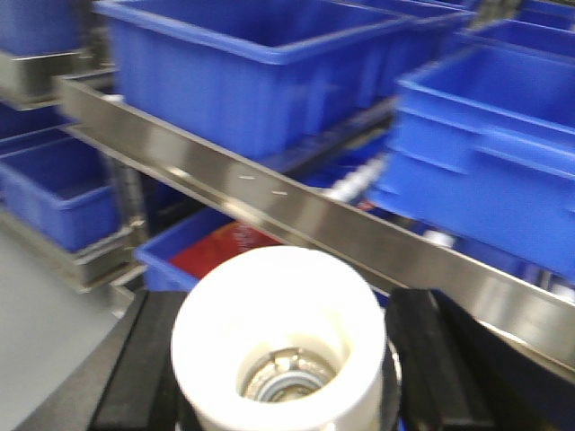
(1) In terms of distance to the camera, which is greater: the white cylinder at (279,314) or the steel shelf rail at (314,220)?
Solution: steel shelf rail
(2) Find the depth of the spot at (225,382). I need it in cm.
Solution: 10
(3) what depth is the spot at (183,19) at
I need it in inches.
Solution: 33
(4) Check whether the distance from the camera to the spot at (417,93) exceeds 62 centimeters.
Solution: no
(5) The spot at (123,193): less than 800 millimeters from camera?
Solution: no
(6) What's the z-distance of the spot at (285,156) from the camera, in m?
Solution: 0.67
